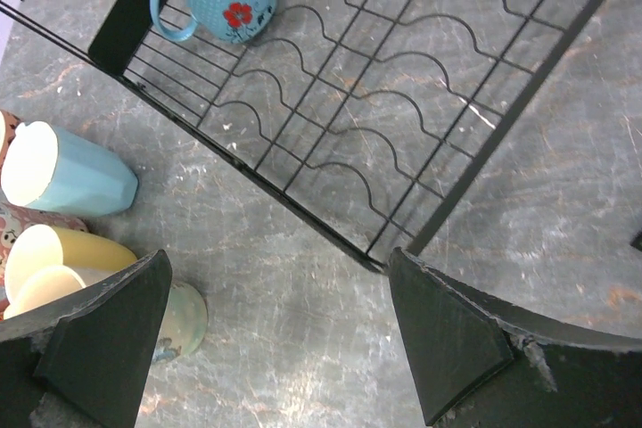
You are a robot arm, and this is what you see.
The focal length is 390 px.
Operator: If you index the photo as a matrix with rows counted from the top, does the light blue cup located at (65, 177) sit in an earlier row than the beige cup located at (57, 281)? Answer in JSON.
Robot: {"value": "yes"}
Operator: Suppose the image is a map with north at the bottom. Is the light blue cup located at (65, 177) north of the beige cup located at (57, 281)? Answer in JSON.
Robot: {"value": "no"}
Operator: Which side of the image, left or right, is nearer to the beige cup located at (57, 281)? Answer in JSON.
Robot: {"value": "left"}
Operator: To move the light blue cup located at (65, 177) farther from the frame's centre, would a left or right pan of the camera help? Answer in JSON.
Robot: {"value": "right"}
